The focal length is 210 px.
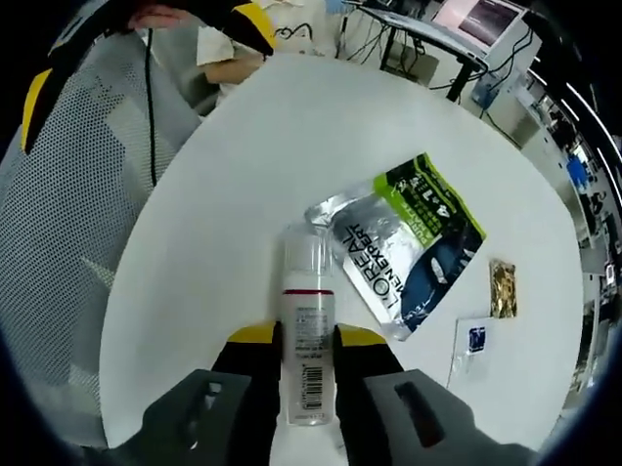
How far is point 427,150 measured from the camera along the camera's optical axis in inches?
8.18

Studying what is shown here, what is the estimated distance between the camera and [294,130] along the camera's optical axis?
19.5 centimetres

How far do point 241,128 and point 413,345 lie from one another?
0.841 feet

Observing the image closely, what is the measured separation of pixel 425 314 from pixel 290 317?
4.10 inches

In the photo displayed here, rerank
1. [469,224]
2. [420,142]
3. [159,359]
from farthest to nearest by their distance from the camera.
[420,142] → [469,224] → [159,359]

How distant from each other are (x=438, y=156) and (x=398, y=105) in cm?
10.4

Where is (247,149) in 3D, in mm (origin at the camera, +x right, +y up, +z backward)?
(-60, 79, -180)

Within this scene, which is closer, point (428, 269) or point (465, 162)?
point (428, 269)

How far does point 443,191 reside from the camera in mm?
182

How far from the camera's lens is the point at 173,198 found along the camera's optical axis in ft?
0.50

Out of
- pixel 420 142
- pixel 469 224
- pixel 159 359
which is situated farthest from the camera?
pixel 420 142

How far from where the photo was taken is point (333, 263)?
144mm

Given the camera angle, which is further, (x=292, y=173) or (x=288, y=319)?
(x=292, y=173)

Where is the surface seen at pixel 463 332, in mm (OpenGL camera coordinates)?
(134, -87, -129)

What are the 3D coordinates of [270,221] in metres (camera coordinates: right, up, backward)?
(-0.030, 0.009, -0.153)

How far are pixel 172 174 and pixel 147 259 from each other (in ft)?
0.28

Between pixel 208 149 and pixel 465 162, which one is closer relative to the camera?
pixel 208 149

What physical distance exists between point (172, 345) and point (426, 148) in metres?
0.32

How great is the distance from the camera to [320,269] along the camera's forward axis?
0.379ft

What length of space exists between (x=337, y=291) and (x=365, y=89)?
0.29 metres

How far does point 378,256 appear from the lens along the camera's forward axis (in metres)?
0.14

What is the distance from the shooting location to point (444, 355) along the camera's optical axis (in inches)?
4.78

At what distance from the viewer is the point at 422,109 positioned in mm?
251
